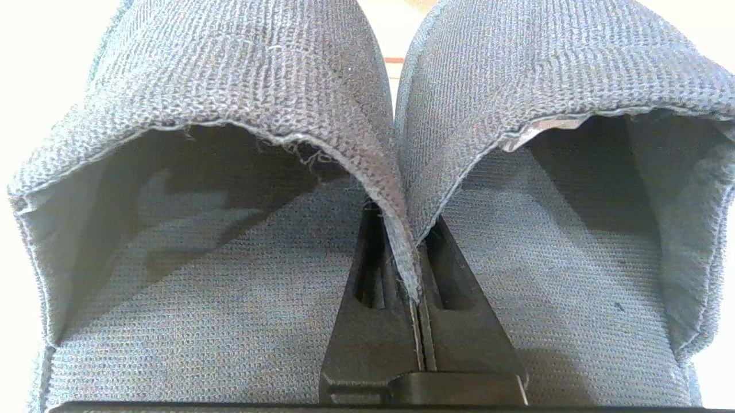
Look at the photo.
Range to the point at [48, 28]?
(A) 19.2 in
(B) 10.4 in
(A)
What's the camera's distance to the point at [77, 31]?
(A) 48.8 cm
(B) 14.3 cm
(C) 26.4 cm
(A)
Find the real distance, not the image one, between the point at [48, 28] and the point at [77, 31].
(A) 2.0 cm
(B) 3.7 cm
(B)
